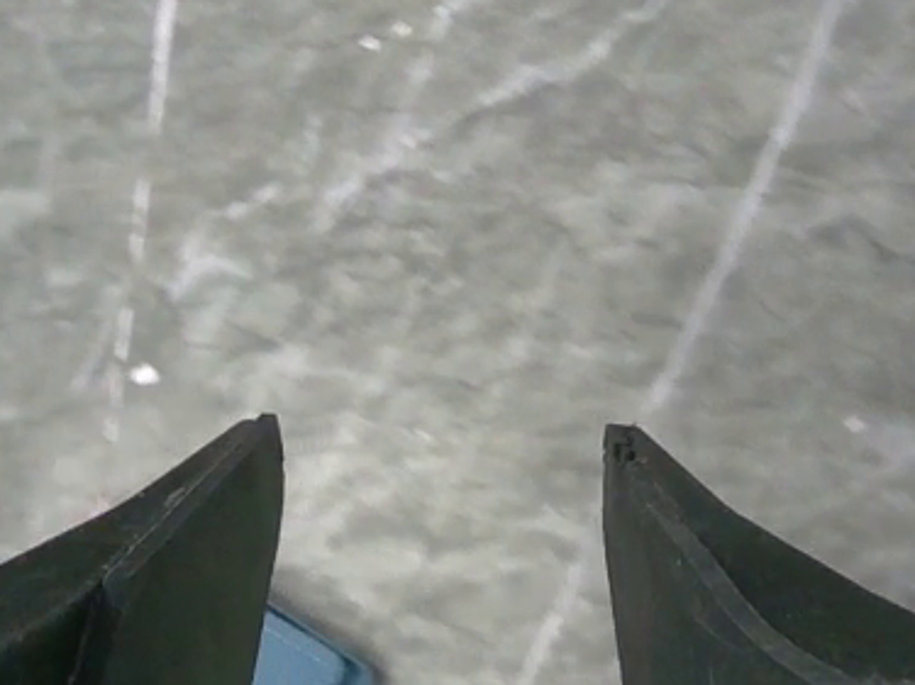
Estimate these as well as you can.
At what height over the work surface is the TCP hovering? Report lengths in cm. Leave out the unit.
14.5

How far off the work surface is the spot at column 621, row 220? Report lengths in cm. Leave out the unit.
0.0

